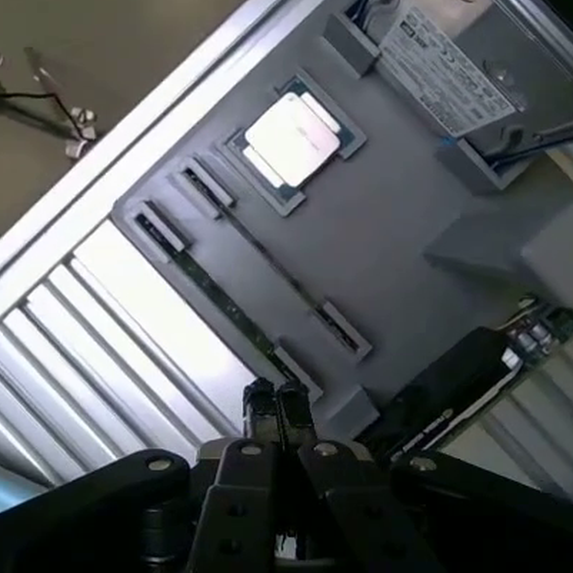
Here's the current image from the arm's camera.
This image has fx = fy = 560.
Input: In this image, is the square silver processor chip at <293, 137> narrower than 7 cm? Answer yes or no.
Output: Yes
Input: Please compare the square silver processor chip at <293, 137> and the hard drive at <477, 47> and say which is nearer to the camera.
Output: The hard drive
